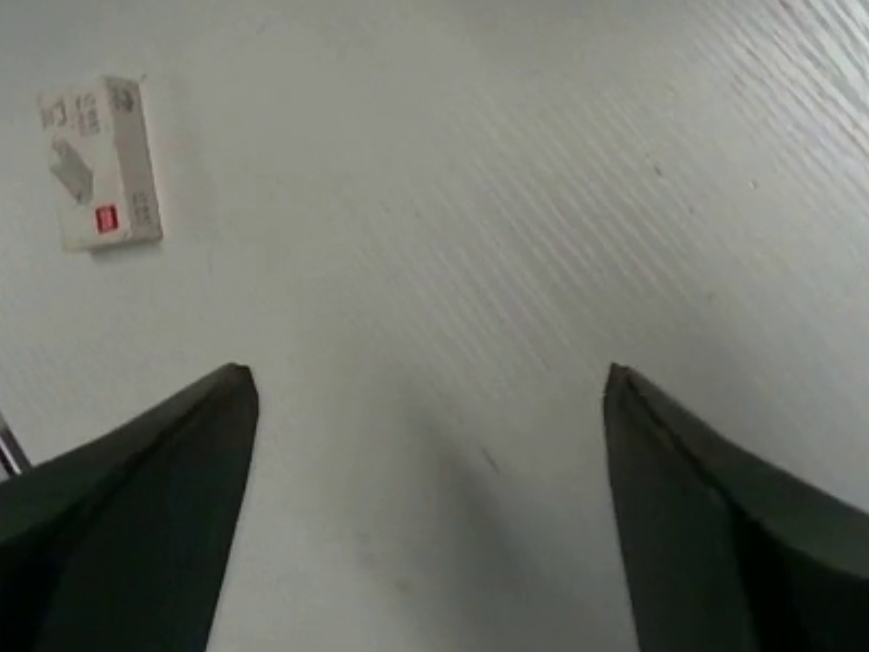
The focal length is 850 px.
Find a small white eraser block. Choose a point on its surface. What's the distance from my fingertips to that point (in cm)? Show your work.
Where the fingertips would meet: pixel (429, 385), depth ≈ 14.9 cm
Small white eraser block: pixel (96, 124), depth ≈ 27.9 cm
Forward = object depth - fingertip depth = 27.9 - 14.9 = 13.0 cm
Right of the fingertips ≈ -11.5 cm
Down from the fingertips ≈ -7.1 cm
Total distance = √(forward² + right² + down²) = √(13.0² + (-11.5)² + (-7.1)²) = 18.8 cm
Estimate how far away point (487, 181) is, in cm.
24.9
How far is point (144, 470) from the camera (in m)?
0.10
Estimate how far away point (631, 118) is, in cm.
23.3
